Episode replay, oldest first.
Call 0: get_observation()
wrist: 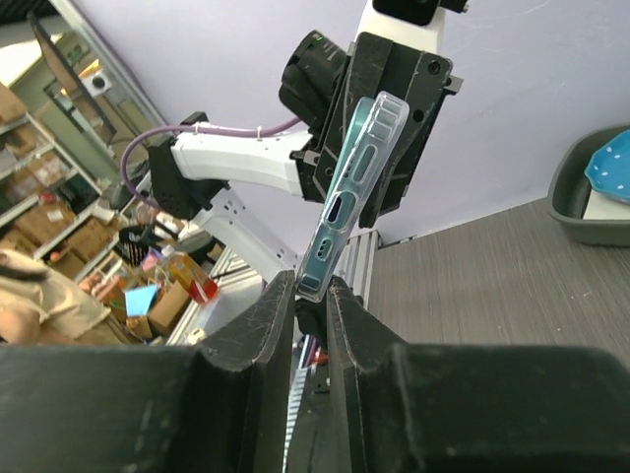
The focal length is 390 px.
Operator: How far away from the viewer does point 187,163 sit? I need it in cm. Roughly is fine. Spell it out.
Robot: forty-eight centimetres
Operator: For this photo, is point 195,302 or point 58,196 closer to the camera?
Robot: point 195,302
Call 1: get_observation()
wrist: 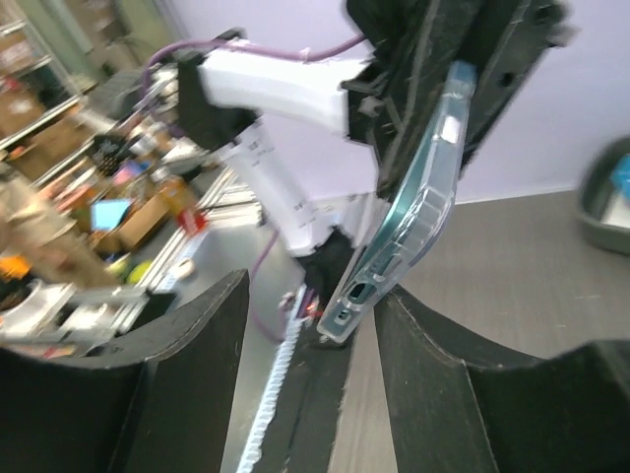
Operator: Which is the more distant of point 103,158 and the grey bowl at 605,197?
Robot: point 103,158
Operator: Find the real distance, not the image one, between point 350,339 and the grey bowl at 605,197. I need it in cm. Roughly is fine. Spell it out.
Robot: forty-six centimetres
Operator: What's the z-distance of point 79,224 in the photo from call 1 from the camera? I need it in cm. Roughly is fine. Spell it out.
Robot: two hundred seventy-five centimetres
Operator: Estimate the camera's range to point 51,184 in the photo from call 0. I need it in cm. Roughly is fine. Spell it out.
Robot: three hundred fifty-six centimetres
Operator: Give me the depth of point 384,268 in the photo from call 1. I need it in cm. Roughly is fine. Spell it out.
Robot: eleven centimetres
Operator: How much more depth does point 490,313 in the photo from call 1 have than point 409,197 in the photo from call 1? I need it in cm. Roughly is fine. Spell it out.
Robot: forty-five centimetres
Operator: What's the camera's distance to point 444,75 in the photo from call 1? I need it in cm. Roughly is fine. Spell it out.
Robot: nineteen centimetres
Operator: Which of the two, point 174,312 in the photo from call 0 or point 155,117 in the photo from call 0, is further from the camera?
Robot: point 174,312 in the photo from call 0
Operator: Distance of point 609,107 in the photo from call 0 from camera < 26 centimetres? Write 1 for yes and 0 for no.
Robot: 0
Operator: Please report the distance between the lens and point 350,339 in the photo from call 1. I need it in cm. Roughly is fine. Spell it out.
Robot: sixty centimetres
